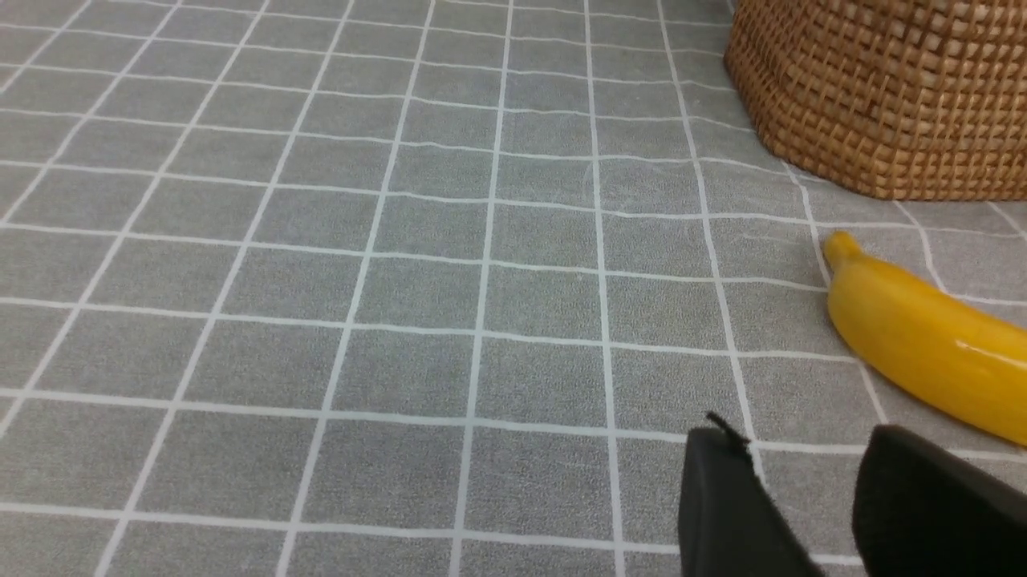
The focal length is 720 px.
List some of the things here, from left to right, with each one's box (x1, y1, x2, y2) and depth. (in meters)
1. brown wicker basket: [725, 0, 1027, 200]; 0.307 m
2. yellow squash: [824, 232, 1027, 446]; 0.235 m

